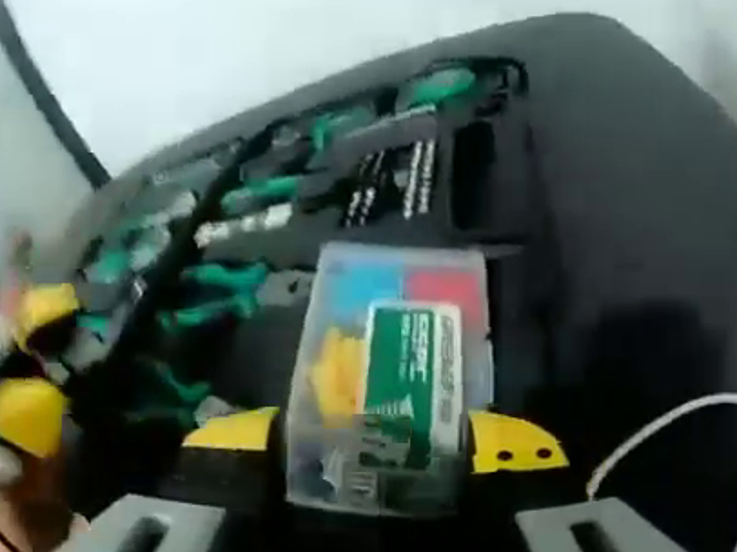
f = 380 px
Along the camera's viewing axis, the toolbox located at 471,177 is 8.3 in out.
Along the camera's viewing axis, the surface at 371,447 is 5.0 in out.
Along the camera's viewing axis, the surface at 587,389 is 4.7 in out.
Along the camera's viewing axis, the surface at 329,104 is 15.9 in out.
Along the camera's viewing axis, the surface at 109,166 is 36.1 in out.
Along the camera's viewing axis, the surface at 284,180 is 12.4 in out.
